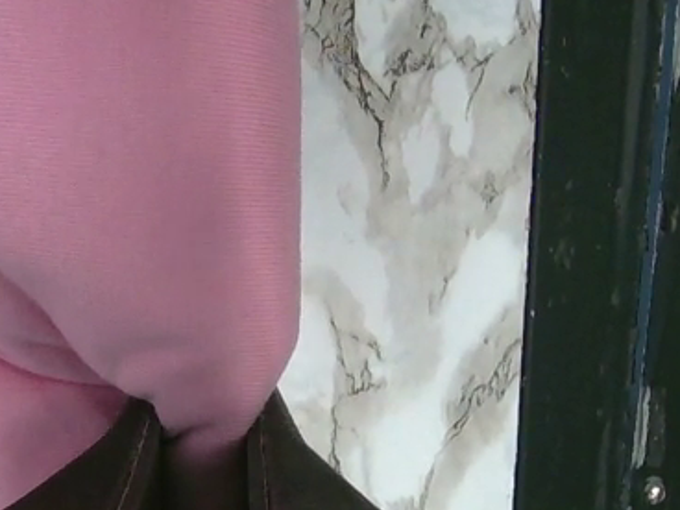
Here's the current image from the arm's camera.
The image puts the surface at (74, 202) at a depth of 0.103 metres.
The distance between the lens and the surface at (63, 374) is 0.123 metres.
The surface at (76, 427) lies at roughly 0.129 metres from the camera.
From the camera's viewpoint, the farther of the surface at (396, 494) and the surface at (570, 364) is the surface at (570, 364).
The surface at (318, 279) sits 0.206 metres from the camera.
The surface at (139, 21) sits 0.103 metres from the camera.
